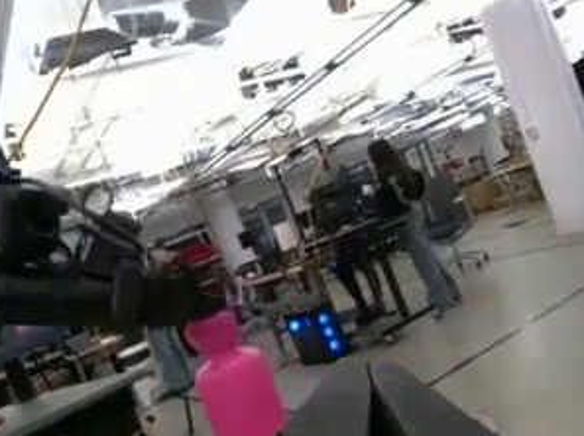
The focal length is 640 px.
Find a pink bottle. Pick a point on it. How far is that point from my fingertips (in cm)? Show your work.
Where the fingertips would meet: pixel (367, 381), depth ≈ 10.9 cm
Pink bottle: pixel (240, 399), depth ≈ 59.9 cm
Ahead = object depth − fingertip depth = 59.9 − 10.9 = 49.0 cm
Right of the fingertips ≈ -7.1 cm
Down from the fingertips ≈ 10.0 cm
Straight-line distance = √(ahead² + right² + down²) = √(49.0² + (-7.1)² + 10.0²) = 50.5 cm
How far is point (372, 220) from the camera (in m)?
5.012
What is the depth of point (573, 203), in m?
5.847
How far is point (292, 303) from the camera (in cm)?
585.0
